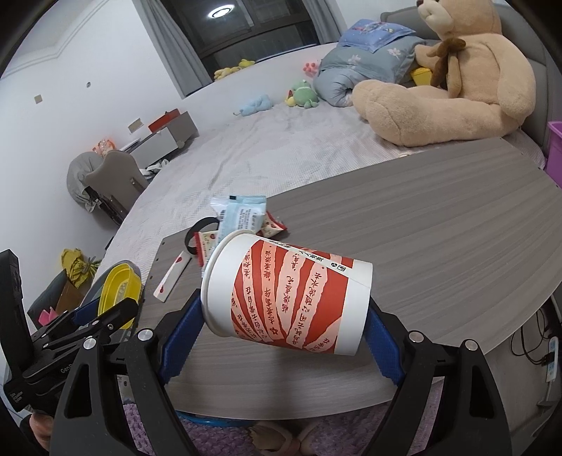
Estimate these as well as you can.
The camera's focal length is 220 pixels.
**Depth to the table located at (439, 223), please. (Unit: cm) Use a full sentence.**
The z-distance from the camera to the table located at (439, 223) is 19.9 centimetres.

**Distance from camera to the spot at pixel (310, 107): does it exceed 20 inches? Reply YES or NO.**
YES

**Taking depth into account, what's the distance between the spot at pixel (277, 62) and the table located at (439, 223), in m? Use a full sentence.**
A string stretched from the spot at pixel (277, 62) to the table located at (439, 223) would measure 1.705 metres.

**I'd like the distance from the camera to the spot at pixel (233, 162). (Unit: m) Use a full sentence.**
Measured from the camera, the spot at pixel (233, 162) is 0.819 metres away.

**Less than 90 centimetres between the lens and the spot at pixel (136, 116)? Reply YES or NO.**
NO

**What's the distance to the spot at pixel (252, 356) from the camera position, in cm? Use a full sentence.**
From where the picture was taken, the spot at pixel (252, 356) is about 17.9 centimetres away.

